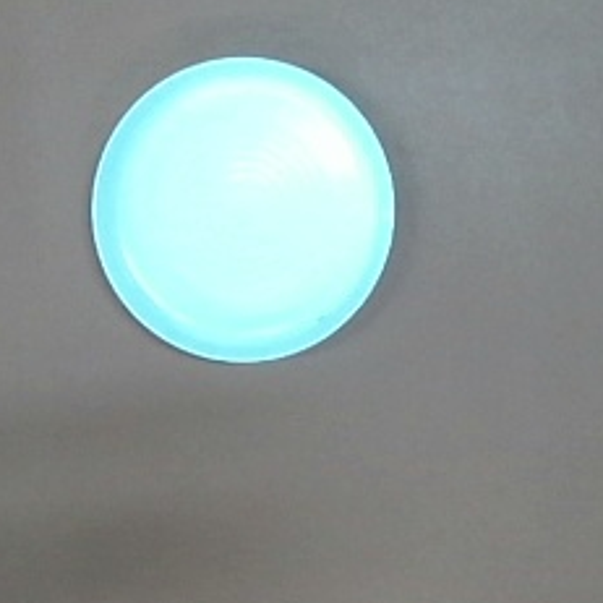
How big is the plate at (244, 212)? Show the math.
True size ≈ 18.4 cm
Edges: (244, 58), (244, 361)
Size in pixels = 361 - 58 = 303 px
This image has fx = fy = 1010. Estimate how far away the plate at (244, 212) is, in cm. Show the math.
Depth = focal length · true size / size in pixels = 1010 · 18.4 / 303 = 61.3 cm
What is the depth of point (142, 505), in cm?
65.8
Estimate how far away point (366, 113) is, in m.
0.621
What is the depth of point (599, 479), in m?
0.646
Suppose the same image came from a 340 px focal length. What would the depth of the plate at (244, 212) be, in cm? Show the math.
Depth = focal length · true size / size in pixels = 340 · 18.4 / 303 = 20.6 cm
